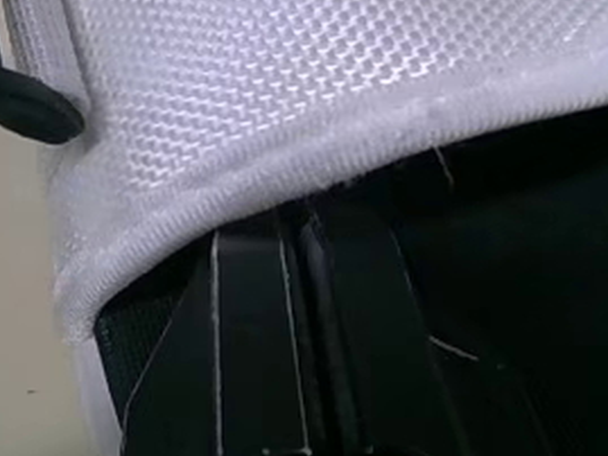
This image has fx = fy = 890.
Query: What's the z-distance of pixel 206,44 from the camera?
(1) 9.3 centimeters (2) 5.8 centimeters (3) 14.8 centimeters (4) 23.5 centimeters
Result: 1
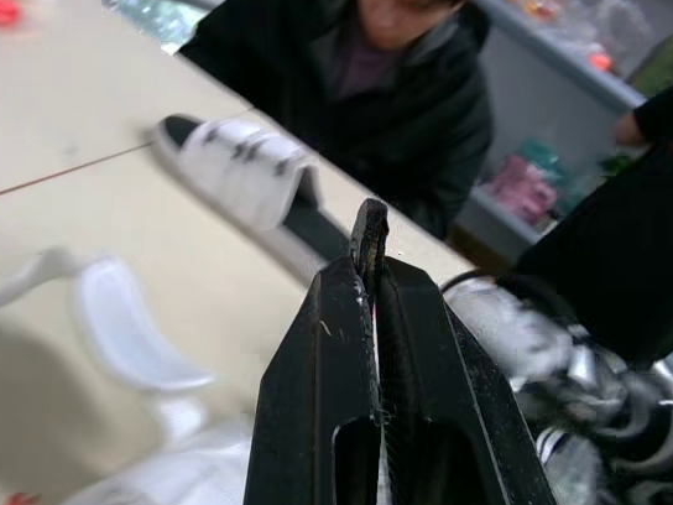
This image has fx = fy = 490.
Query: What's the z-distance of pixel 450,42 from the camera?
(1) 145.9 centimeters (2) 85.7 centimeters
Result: 2
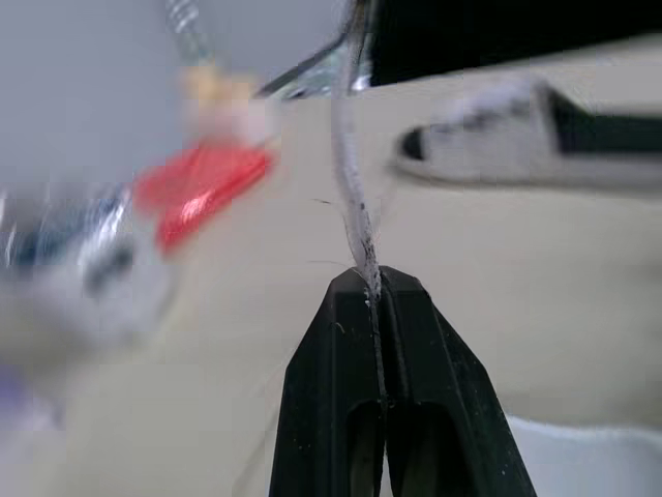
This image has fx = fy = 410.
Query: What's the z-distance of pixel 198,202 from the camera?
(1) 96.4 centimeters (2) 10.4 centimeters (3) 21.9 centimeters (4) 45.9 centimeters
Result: 4
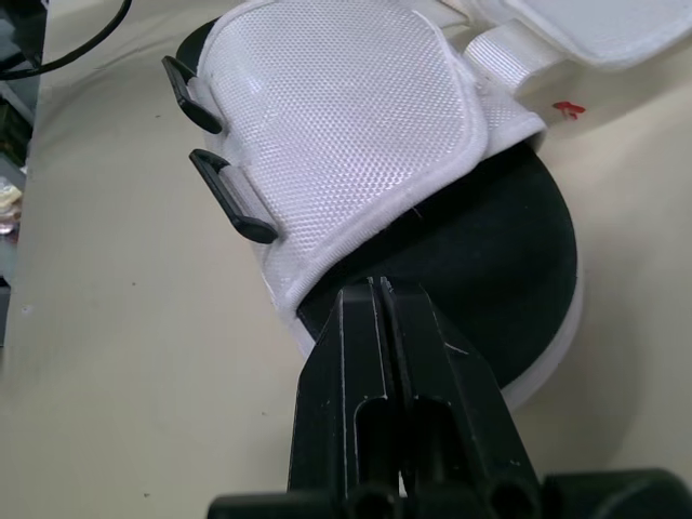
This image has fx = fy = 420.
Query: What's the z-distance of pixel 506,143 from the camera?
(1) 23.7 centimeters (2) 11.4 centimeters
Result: 2
